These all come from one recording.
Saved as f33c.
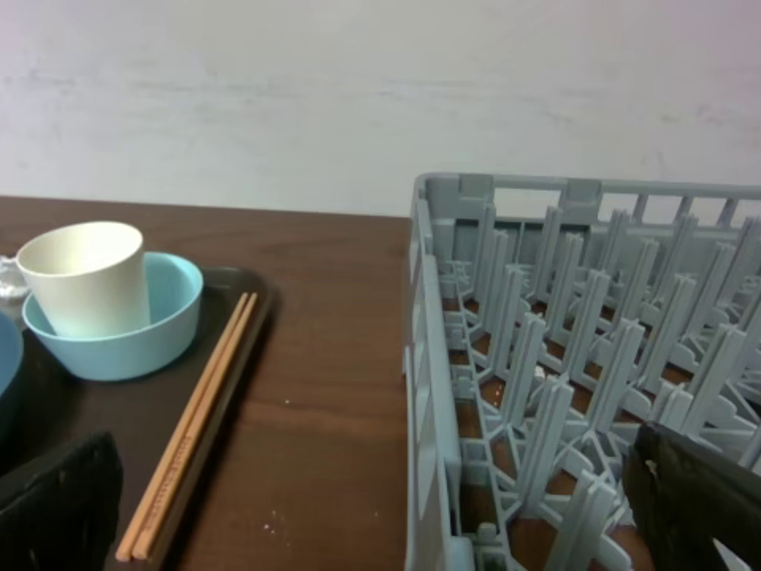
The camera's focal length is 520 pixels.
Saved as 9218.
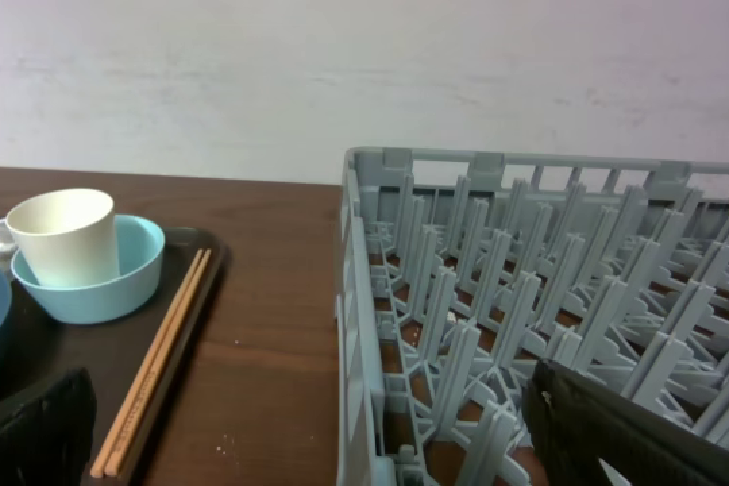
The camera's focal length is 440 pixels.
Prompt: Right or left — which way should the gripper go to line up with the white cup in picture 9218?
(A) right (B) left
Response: B

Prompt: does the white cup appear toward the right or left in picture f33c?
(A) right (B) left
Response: B

